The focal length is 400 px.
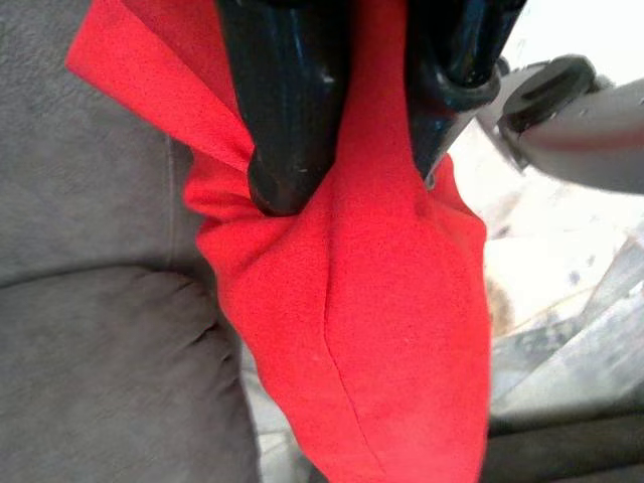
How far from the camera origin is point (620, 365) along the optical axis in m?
1.026

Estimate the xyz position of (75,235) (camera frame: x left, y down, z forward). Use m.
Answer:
(0.175, -0.003, 0.277)

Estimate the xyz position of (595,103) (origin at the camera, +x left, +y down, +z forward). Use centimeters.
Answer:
(-20.6, -10.5, 30.1)

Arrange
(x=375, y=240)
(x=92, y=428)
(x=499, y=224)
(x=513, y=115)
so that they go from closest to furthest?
(x=375, y=240), (x=92, y=428), (x=513, y=115), (x=499, y=224)

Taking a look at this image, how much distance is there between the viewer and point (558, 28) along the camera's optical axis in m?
0.662

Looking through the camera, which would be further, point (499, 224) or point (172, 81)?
point (499, 224)

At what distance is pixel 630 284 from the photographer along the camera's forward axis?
0.926 metres

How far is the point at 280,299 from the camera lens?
0.077m

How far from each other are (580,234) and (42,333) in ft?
3.119

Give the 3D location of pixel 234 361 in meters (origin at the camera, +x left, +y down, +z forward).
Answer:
(0.065, 0.087, 0.285)

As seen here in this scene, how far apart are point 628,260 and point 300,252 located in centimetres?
108.1

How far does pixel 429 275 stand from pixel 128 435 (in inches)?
8.91

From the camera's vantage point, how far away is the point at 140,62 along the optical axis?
0.318 feet

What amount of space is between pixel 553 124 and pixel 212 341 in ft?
1.043

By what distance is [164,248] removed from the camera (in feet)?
1.018

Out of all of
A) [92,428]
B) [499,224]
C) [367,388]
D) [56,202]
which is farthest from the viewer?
[499,224]

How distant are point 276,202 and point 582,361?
3.873 feet

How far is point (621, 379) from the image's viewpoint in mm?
1046

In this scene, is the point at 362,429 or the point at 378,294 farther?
the point at 362,429

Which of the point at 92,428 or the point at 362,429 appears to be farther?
the point at 92,428

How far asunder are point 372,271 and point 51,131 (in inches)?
10.52

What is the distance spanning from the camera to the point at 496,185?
0.778 meters

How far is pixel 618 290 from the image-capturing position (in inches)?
36.58
